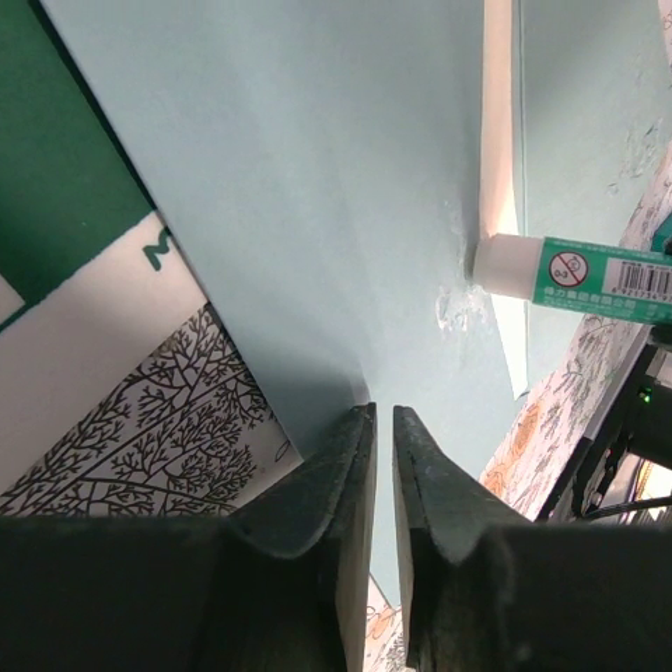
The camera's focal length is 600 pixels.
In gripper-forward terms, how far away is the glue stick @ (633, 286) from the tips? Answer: ~31 millimeters
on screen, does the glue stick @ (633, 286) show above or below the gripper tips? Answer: Above
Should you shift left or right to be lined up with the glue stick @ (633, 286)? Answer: Right
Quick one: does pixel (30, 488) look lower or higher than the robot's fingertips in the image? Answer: Lower
